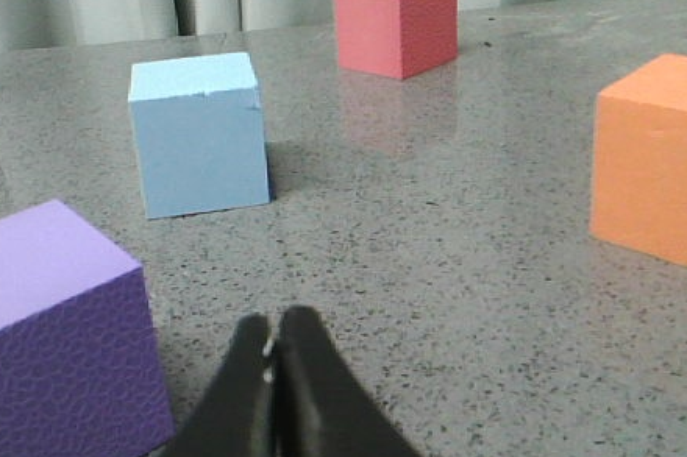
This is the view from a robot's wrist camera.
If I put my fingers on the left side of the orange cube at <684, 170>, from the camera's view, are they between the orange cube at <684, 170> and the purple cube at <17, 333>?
yes
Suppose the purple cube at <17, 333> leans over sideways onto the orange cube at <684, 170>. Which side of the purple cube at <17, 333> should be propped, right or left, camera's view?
right
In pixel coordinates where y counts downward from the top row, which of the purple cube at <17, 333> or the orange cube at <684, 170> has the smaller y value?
the orange cube
